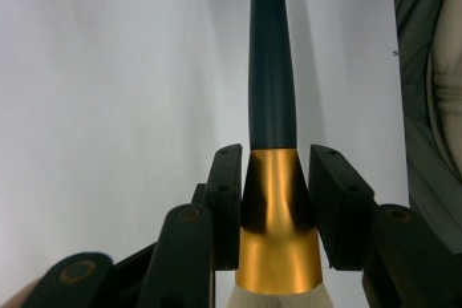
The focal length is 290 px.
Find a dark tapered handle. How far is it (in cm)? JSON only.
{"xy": [272, 126], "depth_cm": 8.3}
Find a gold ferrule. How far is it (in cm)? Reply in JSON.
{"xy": [278, 271], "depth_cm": 7.5}
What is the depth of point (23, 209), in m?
0.195
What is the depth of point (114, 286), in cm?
5.7
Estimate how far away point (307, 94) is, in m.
0.183
